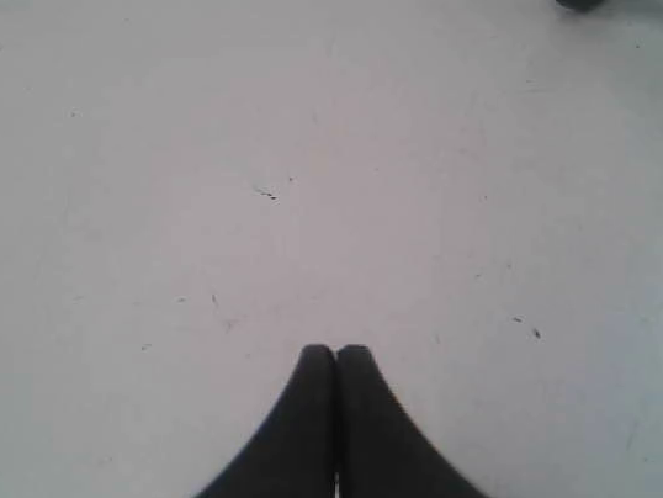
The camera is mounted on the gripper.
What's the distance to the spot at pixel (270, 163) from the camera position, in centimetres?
33.0 cm or so.
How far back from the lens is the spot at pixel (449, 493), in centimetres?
I'd say 7.1 cm.
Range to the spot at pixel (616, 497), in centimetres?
21.0 cm, roughly.
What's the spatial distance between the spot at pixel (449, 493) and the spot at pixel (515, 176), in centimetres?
They're about 26.5 cm apart.
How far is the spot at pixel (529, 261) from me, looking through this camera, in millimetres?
Roughly 276 mm from the viewpoint.
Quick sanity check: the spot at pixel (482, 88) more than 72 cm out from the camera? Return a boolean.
false
